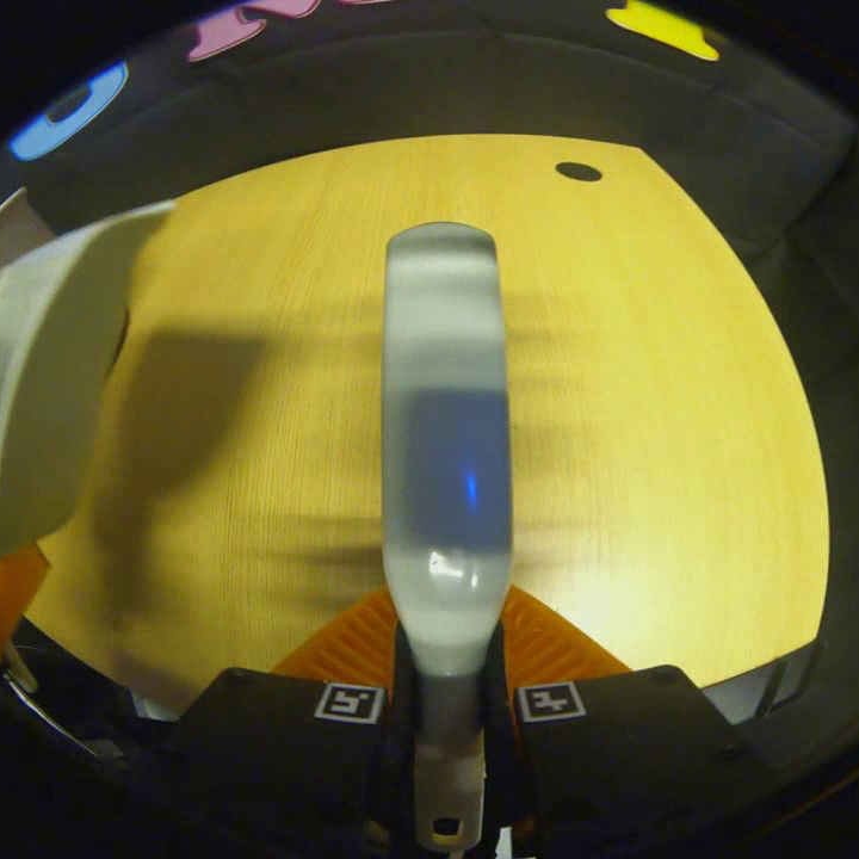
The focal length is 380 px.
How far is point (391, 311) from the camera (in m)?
0.106
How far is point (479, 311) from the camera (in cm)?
10.6
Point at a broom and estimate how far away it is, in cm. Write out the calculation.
Position in the image: (444, 442)
Edges: (383, 540), (512, 540)
Apparent size = 512 - 383 = 129 px
Real size ≈ 3.5 cm
Distance = focal length * real size / apparent size = 380 * 3.5 / 129 = 10.3 cm
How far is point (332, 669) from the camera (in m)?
0.083
